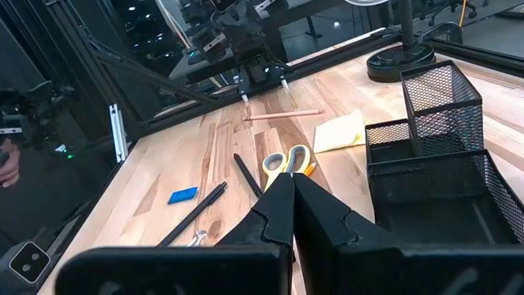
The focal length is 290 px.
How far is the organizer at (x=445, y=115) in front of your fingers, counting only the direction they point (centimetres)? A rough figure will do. 15 cm
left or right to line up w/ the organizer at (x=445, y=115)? right
